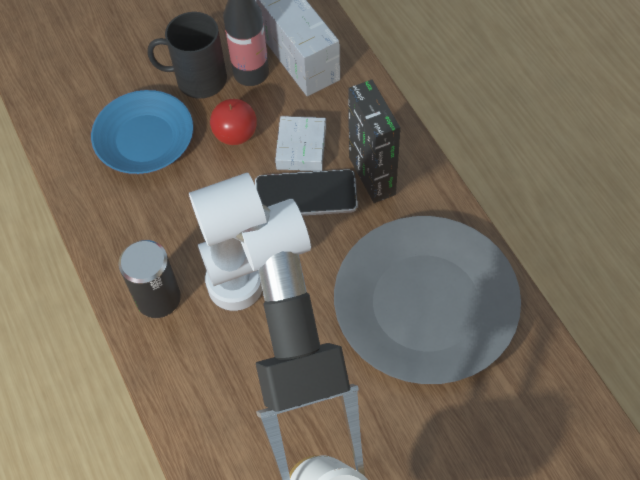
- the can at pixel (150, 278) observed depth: 1.3 m
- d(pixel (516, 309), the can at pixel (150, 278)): 0.5 m
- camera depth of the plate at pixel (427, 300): 1.4 m
